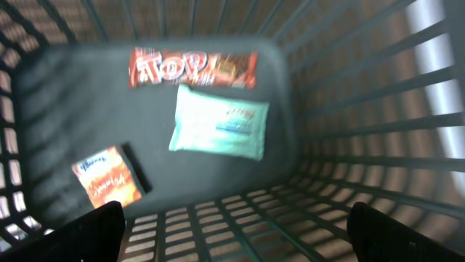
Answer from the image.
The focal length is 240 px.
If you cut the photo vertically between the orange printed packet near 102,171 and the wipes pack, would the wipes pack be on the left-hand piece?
no
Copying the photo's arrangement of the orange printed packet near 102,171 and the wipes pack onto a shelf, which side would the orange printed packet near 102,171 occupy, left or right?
left
